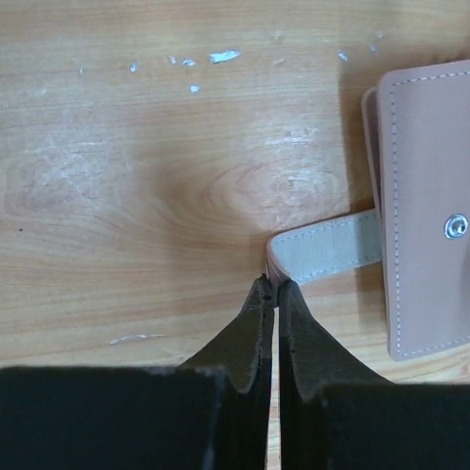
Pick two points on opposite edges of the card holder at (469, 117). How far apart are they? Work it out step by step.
Physical size ≈ 10.2 cm
Edges: (403, 358), (432, 66)
Apparent size = √((432 - 403)² + (358 - 66)²) = 293 px
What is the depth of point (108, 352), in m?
0.153
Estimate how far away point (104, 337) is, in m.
0.150
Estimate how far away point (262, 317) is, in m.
0.106
